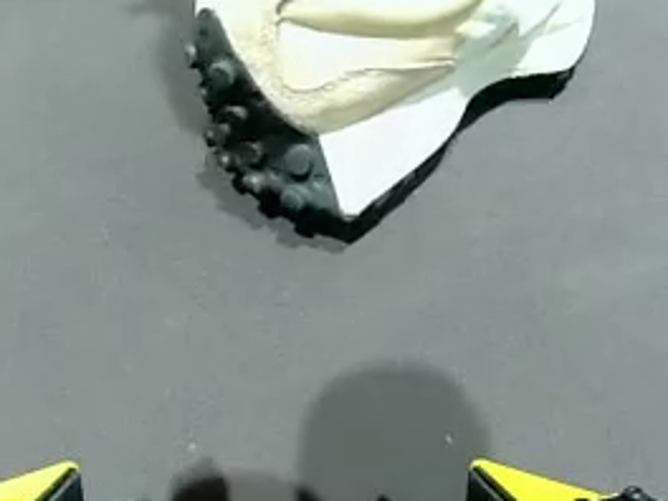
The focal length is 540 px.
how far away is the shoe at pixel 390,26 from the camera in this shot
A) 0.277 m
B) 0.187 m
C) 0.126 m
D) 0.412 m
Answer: B)
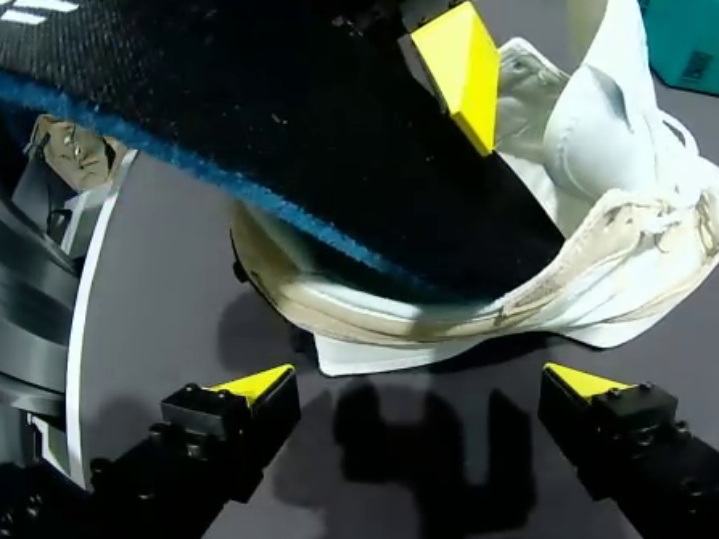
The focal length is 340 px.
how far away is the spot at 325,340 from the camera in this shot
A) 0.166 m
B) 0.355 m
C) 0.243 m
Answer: A)
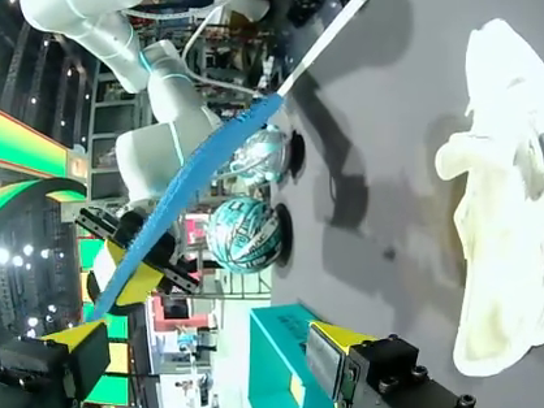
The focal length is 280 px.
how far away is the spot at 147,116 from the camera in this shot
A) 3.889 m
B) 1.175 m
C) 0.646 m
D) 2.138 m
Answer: D)
